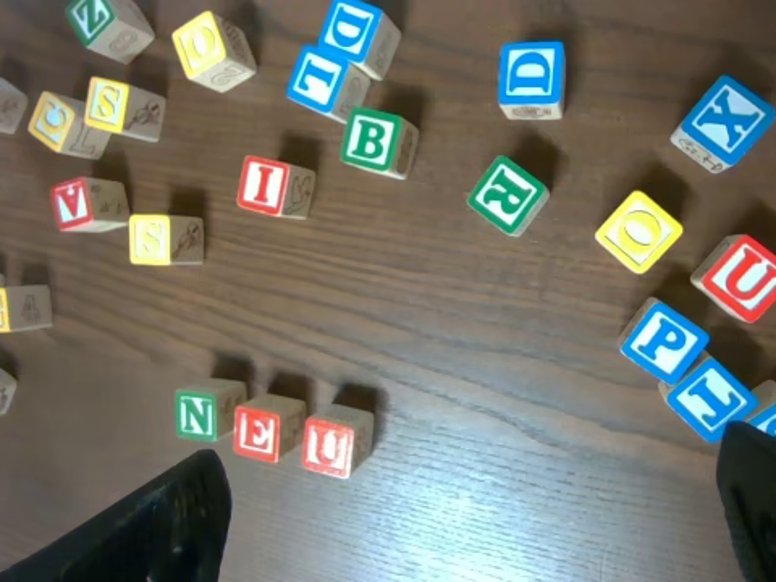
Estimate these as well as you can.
If the green cube near (510,196) started tipping sideways toward the blue block near (710,398), which side of the green cube near (510,196), right or left as the camera sees it, would need a brace? Answer: right
After a horizontal flip of the picture, would the green cube near (510,196) sit further to the left or right than the yellow block near (639,233)? Answer: right
